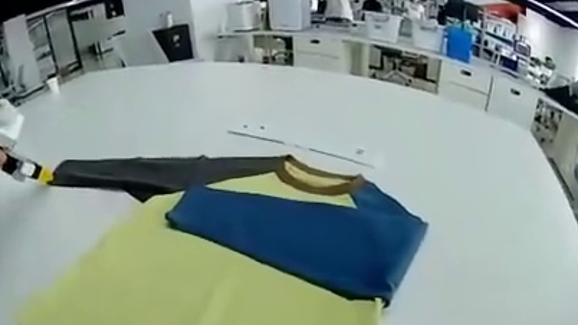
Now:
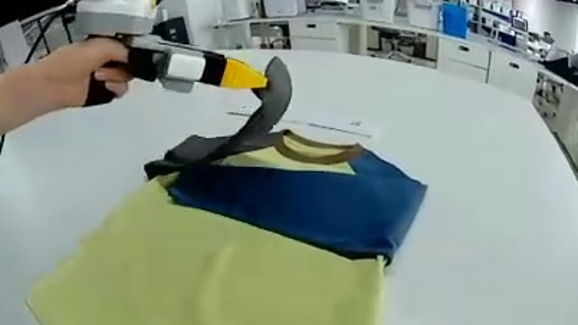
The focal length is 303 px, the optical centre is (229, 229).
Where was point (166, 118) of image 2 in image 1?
[164, 132]
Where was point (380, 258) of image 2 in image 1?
[378, 300]
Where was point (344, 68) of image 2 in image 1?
[346, 90]
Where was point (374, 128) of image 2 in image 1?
[377, 158]
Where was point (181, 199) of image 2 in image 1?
[178, 223]
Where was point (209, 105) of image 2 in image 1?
[209, 122]
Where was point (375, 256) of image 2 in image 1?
[374, 299]
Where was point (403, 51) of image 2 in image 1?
[404, 70]
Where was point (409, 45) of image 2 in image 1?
[410, 65]
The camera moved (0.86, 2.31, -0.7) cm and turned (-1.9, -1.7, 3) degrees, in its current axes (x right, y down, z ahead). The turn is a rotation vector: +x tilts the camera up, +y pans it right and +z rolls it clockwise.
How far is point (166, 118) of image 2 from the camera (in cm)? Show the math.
In image 1: (164, 132)
Lens distortion: too large to triangulate
Depth ≈ 62.2 cm
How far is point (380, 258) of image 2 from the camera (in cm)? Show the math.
In image 1: (378, 300)
Lens distortion: too large to triangulate
Depth ≈ 25.7 cm
